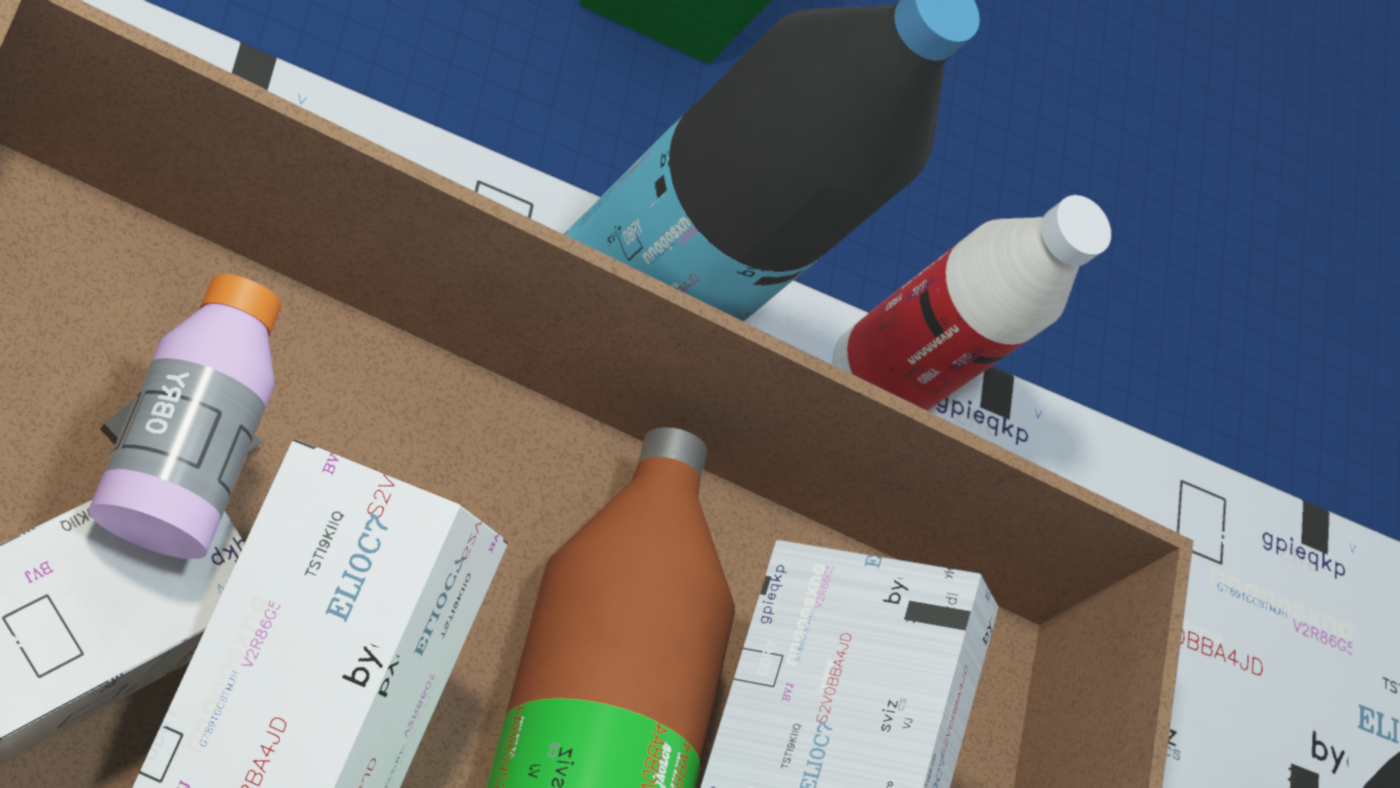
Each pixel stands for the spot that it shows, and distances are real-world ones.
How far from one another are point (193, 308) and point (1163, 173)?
184.3 centimetres

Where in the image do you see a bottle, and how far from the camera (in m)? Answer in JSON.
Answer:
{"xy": [192, 423], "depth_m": 1.048}

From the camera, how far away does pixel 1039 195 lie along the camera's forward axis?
2799mm

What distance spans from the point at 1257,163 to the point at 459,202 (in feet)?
6.413

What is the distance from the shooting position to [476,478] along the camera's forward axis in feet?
4.110

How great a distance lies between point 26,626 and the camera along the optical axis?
1.042 metres

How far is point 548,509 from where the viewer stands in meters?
1.265

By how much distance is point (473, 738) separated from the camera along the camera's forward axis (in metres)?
1.200

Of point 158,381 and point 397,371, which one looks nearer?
point 158,381

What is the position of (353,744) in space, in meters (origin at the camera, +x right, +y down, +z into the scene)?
(-0.131, 0.133, 1.027)

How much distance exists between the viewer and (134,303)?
120.3 centimetres

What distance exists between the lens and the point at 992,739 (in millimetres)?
1337

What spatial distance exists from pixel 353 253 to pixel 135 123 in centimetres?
11.4

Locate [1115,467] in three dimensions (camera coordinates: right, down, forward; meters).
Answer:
(0.222, 0.039, 1.450)

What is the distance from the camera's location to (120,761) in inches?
44.02

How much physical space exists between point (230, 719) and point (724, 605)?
0.249 m

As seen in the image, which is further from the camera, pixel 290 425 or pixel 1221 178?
pixel 1221 178

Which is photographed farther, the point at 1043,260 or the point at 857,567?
the point at 1043,260
